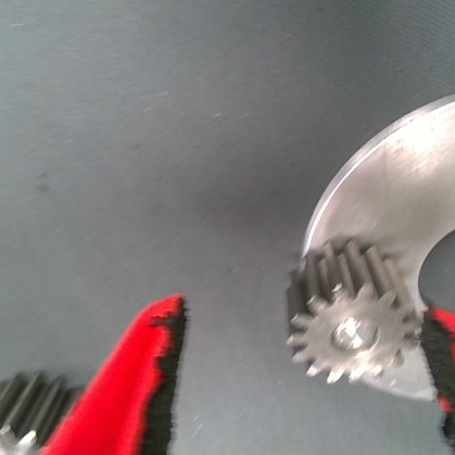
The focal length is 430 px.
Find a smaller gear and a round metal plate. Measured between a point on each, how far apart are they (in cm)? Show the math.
Smaller gear: at (352, 316), depth: about 13.6 cm
Round metal plate: at (446, 167), depth: about 14.0 cm
Difference across the image: about 5.8 cm
Depth difference = 14.0 - 13.6 = 0.4 cm
Total distance = sqrt(difference across the image^2 + depth difference^2) = sqrt(5.8^2 + 0.4^2) = 5.8 cm
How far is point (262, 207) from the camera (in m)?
0.155
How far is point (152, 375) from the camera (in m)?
0.070
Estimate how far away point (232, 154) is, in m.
0.145
